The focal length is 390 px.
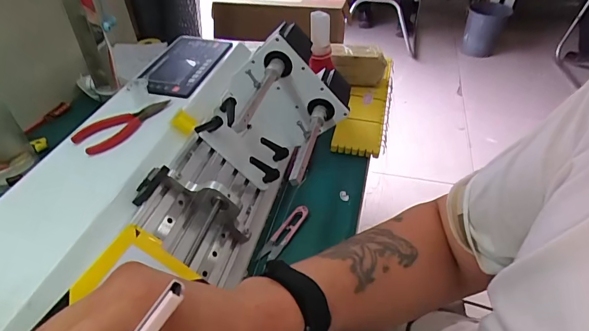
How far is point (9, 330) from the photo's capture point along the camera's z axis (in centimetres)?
29.4

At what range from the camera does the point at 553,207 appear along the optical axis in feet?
0.84

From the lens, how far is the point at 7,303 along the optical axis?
30.9cm

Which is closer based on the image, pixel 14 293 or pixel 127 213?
pixel 14 293

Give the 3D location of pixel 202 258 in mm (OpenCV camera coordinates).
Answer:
(-98, 99, 411)

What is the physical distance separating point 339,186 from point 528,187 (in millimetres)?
313

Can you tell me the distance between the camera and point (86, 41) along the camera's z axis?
0.57 m

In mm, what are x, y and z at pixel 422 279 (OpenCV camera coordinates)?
(116, 103, 351)

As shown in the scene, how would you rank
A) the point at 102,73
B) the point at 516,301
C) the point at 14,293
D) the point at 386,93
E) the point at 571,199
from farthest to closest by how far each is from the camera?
the point at 386,93
the point at 102,73
the point at 14,293
the point at 516,301
the point at 571,199

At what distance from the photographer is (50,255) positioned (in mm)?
357

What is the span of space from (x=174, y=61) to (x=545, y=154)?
515 millimetres

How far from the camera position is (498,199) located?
0.32 metres

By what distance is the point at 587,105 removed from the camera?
0.872 feet

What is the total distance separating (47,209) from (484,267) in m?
0.43

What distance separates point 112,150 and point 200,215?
5.33 inches

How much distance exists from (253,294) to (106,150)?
29.2 centimetres

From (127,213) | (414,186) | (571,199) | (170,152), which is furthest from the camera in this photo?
(414,186)

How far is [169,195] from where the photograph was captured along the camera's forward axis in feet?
1.39

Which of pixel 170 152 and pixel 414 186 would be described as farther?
pixel 414 186

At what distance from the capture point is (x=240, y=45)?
0.63 m

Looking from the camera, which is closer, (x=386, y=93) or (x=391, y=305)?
(x=391, y=305)

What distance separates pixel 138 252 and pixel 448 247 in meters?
0.29

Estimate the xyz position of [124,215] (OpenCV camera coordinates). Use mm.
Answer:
(-174, 51, 395)
